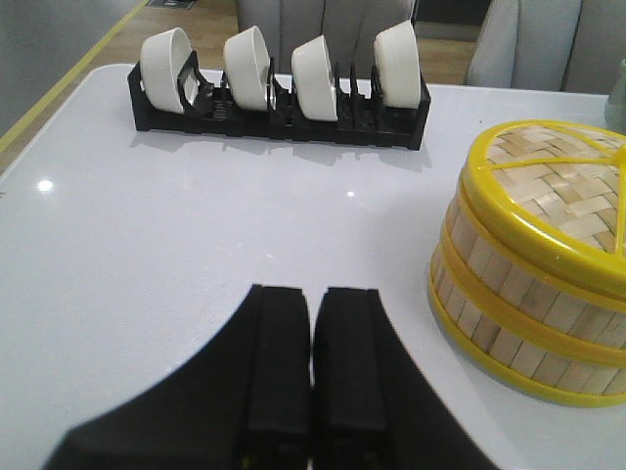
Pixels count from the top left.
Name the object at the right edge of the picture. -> A round woven steamer basket
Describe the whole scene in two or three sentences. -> A pale, smooth tabletop is seen from above, with a black gripper reaching in from the bottom edge. A round woven basket with yellow bands stands on the right, and a black rack holding four white, round-edged pieces of dishware sits along the back. The middle of the table is clear.
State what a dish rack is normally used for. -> It holds dishes upright so they can dry or be stored.
What's the 3D distance the surface at (327, 447) to the surface at (603, 334)? A rough figure will do. -> 13 in.
Depth check: is the surface at (518, 63) in front of the black rack located at (279, 109) from the camera's point of view? Return a boolean. -> False
I'd like the distance from the camera to the surface at (327, 447). A rough figure will do. -> 3 in.
